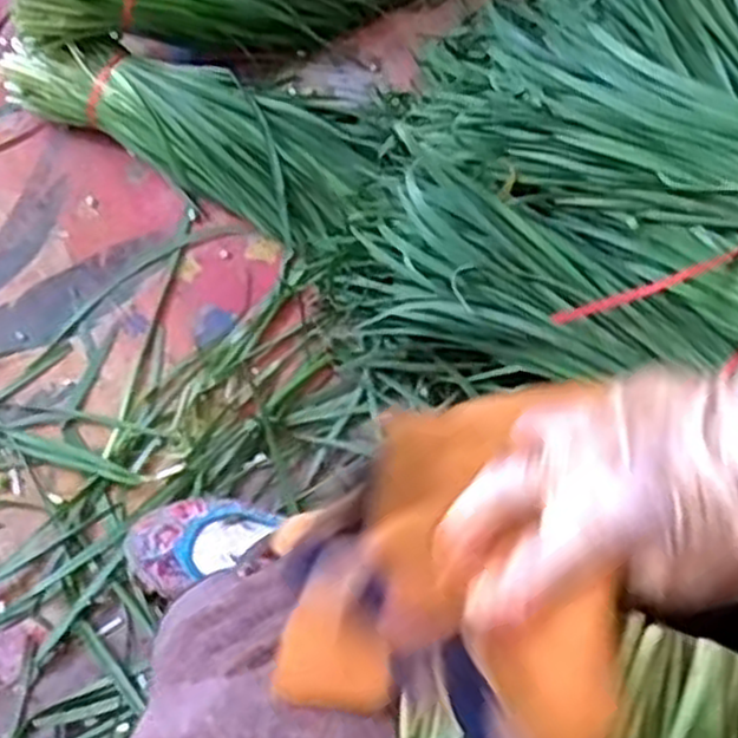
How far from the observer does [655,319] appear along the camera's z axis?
751mm

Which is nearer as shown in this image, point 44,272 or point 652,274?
point 652,274

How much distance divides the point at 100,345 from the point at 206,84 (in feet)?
0.943

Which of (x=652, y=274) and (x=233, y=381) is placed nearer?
(x=652, y=274)

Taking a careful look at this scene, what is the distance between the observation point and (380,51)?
3.483 ft

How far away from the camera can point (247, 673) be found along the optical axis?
424mm

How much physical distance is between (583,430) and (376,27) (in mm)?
857

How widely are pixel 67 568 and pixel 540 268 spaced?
0.496 meters

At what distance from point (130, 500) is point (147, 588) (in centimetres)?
8.9

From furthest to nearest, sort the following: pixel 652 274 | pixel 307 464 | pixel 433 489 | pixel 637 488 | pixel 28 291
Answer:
1. pixel 28 291
2. pixel 307 464
3. pixel 652 274
4. pixel 433 489
5. pixel 637 488

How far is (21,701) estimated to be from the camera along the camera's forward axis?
80.6cm

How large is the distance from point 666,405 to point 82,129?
0.854 m

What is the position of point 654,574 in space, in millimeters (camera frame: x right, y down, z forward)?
(95, 68, 310)

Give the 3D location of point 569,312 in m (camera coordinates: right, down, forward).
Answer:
(0.163, -0.046, 0.748)

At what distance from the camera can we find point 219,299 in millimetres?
937

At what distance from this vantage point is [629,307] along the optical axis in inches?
29.50

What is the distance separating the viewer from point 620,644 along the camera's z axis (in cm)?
31.2

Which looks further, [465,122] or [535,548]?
[465,122]

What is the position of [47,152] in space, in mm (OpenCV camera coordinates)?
(-353, -238, 1017)

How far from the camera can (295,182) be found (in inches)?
36.10

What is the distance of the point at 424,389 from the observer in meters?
0.875

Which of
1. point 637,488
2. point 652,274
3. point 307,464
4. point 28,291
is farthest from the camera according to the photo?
point 28,291

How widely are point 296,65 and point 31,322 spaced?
1.334ft
